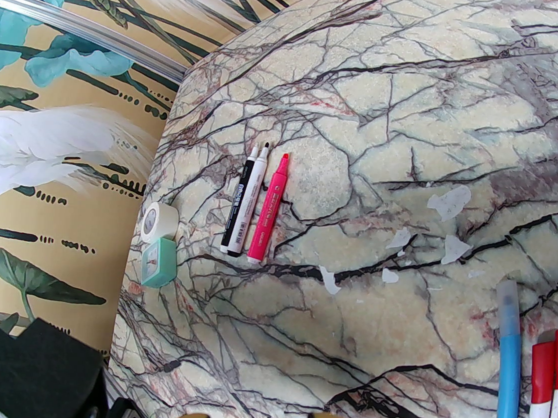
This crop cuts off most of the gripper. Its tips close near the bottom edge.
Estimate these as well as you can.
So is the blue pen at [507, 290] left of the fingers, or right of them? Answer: Right, no doubt.
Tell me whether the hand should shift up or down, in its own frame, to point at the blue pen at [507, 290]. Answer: It's down.
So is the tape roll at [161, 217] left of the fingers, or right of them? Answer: Left, no doubt.
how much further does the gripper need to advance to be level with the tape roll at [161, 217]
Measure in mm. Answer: 397 mm.
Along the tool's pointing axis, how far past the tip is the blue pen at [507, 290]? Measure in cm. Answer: That'd be 7.2 cm.
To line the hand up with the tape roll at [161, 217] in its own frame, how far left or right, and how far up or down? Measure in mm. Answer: It's 155 mm left and 118 mm down.
